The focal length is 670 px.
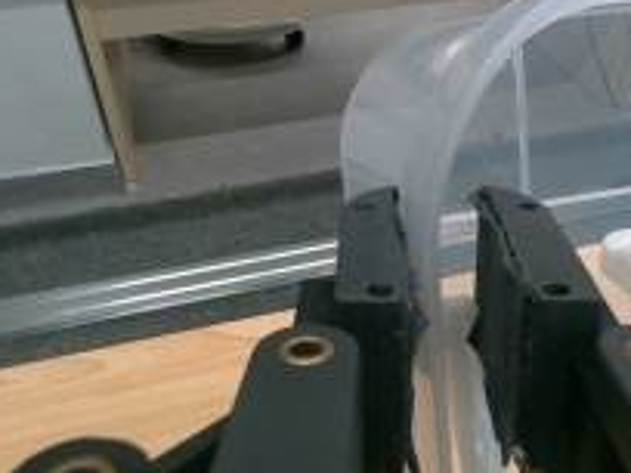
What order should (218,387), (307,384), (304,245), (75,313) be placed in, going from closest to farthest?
1. (307,384)
2. (218,387)
3. (75,313)
4. (304,245)

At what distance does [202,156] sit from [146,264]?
33.7cm

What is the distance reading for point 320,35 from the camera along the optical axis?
191.8 centimetres

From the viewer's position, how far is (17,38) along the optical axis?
117.8 centimetres

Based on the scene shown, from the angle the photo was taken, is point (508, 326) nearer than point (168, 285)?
Yes

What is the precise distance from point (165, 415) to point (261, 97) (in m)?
1.42

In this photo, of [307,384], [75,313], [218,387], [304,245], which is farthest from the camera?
[304,245]

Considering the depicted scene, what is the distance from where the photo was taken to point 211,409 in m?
0.35

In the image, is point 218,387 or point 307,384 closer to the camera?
point 307,384

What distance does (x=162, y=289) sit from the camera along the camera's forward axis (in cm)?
123.8

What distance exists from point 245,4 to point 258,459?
129.9cm

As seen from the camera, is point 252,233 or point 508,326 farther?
point 252,233

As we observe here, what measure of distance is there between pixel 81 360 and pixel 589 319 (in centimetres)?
34.1

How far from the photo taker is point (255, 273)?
4.132ft

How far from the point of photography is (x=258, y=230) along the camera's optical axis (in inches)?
53.06

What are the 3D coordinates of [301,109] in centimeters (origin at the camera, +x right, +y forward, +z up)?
(-3.0, 164.2, 31.1)

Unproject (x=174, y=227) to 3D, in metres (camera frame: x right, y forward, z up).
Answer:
(-0.275, 1.364, 0.020)

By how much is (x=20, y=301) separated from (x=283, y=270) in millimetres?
458

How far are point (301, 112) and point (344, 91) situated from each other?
0.473ft

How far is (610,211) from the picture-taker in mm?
210

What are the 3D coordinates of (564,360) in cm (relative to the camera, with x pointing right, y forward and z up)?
(2.9, 7.8, -1.5)

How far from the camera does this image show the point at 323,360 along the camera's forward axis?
2.79 inches

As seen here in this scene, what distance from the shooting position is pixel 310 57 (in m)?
1.83
